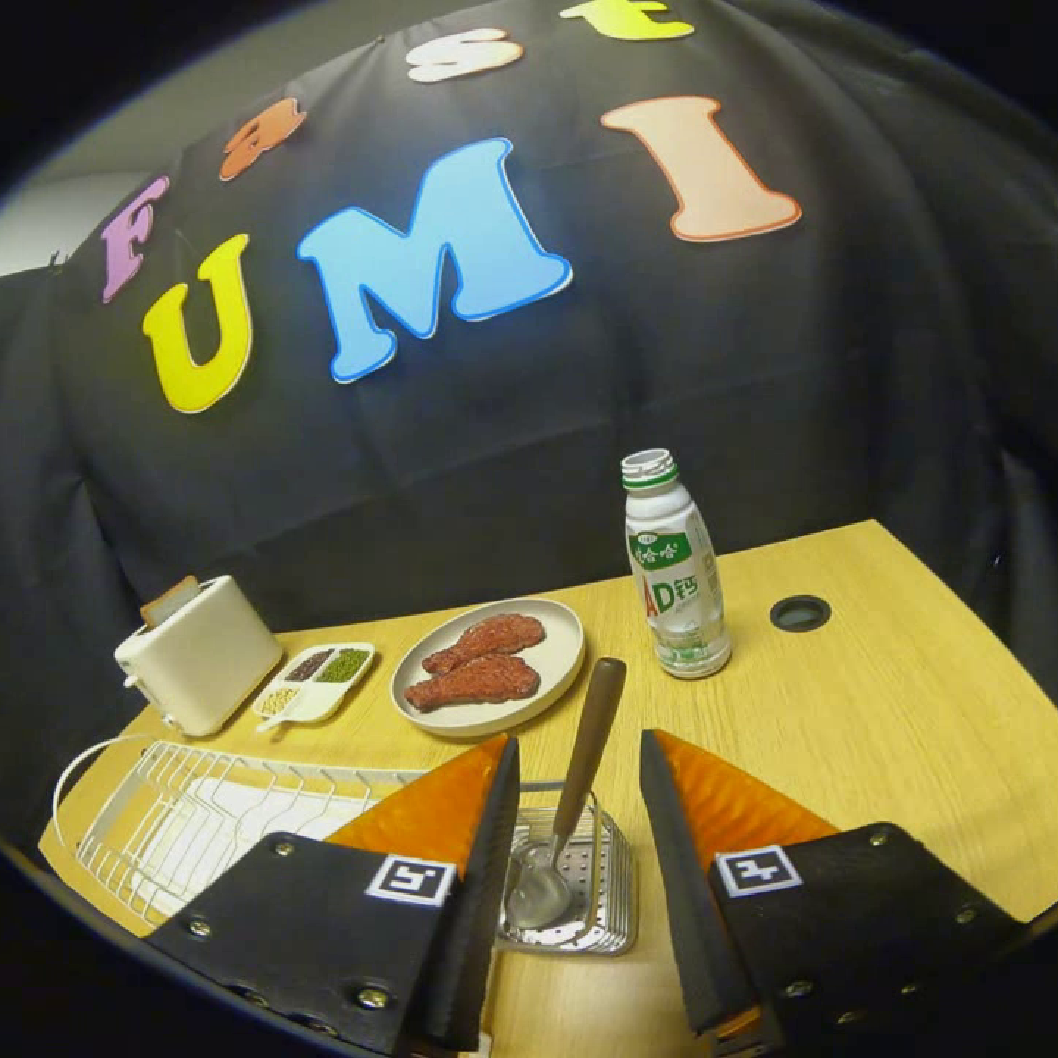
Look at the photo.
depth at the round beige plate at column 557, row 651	44 cm
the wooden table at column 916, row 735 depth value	22 cm
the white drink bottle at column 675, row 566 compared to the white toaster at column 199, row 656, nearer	the white drink bottle
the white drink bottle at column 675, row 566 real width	6 cm
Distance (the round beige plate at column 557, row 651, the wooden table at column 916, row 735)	32 cm
